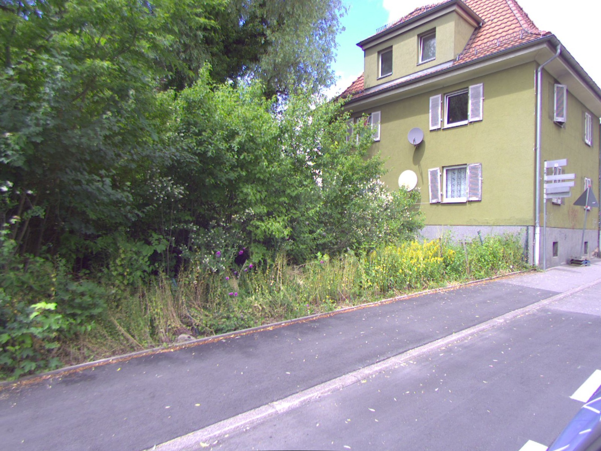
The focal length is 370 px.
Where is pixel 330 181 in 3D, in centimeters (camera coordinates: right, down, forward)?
(71, -101, 885)

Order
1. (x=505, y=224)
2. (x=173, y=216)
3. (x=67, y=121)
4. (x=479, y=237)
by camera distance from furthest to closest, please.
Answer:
(x=505, y=224) → (x=479, y=237) → (x=173, y=216) → (x=67, y=121)

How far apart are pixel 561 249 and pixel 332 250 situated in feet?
34.0

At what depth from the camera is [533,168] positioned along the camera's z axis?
39.4 ft

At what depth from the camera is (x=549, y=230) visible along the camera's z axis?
41.9 feet

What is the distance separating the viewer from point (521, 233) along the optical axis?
11.7 m

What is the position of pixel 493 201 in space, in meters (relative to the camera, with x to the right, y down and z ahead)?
(6.62, -0.81, 12.92)

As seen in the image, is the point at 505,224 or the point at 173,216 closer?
the point at 173,216

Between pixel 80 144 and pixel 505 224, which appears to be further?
pixel 505 224

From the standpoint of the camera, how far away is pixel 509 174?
12.5m

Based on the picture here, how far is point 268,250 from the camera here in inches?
263

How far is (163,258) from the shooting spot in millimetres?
6135

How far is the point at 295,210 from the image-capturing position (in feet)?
24.4

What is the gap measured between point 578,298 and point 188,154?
820 cm

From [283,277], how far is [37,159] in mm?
4099

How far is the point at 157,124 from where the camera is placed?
20.0 feet

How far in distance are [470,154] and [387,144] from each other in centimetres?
375

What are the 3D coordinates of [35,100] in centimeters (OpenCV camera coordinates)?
(-278, -126, 386)

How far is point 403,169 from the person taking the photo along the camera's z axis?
15.5m

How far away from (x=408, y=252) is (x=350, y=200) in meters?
1.71

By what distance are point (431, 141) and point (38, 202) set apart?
44.3 feet

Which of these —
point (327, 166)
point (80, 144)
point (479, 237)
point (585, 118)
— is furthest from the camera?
point (585, 118)

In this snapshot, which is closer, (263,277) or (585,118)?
(263,277)
